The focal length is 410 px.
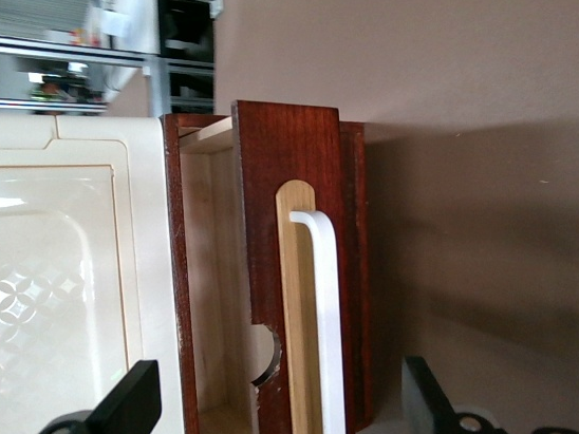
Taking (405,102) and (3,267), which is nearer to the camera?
(3,267)

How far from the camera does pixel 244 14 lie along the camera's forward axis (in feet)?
2.13

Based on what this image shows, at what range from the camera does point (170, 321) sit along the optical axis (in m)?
0.35

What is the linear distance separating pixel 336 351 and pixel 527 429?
162 mm

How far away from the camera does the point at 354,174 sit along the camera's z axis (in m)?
0.42

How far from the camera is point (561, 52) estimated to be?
0.24 m

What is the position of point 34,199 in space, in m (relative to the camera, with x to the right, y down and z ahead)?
(-0.181, -0.013, 0.298)

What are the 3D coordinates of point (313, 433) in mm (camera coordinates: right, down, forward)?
(16, 144, 273)

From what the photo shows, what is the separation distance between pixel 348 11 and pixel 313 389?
14.35 inches

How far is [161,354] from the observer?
1.145 feet

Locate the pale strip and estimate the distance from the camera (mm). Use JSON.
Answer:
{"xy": [298, 313], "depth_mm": 264}

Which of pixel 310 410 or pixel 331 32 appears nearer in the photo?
pixel 310 410

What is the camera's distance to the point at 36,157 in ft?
0.97

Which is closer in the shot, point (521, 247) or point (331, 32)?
point (521, 247)

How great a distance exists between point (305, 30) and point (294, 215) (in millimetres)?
329

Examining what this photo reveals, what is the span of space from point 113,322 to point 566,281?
0.33 m

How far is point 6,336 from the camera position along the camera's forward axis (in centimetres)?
29.7

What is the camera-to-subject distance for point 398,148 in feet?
1.24
